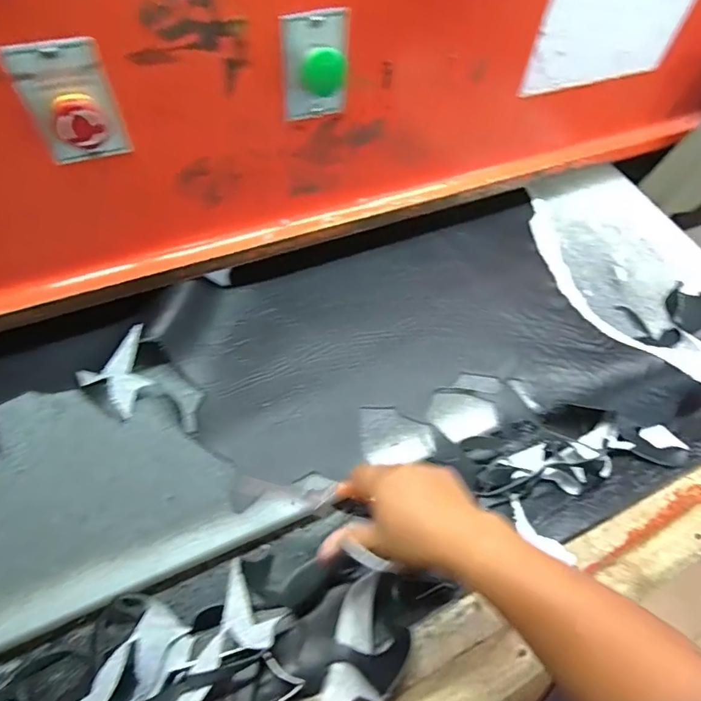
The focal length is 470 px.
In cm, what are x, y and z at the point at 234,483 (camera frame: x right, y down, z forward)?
(-12.0, 14.0, 48.1)

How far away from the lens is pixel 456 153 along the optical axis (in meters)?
0.627

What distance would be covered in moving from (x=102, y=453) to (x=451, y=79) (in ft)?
1.809

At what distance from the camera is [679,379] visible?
0.569m

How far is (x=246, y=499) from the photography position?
473 mm

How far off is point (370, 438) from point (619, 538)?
299 mm

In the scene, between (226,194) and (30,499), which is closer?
(30,499)

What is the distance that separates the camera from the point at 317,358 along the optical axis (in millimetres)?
577

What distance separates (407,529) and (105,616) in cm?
30.3

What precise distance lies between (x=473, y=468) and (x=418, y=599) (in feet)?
0.498

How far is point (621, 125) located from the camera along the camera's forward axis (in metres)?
0.734

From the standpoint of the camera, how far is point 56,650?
411mm

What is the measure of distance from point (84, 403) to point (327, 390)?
26.3 centimetres

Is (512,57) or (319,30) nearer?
(319,30)

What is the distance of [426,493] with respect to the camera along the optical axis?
360 mm

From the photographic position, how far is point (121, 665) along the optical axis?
382 millimetres

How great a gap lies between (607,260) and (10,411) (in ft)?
2.596

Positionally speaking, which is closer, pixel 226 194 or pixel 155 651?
pixel 155 651

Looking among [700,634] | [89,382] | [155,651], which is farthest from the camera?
[700,634]

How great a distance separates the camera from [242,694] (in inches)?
14.76

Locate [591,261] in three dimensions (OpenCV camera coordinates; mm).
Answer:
(362, -130, 702)

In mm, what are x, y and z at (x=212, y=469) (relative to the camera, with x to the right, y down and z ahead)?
(-144, 127, 489)

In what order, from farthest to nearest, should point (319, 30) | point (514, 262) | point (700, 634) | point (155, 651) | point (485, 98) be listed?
point (700, 634)
point (514, 262)
point (485, 98)
point (319, 30)
point (155, 651)
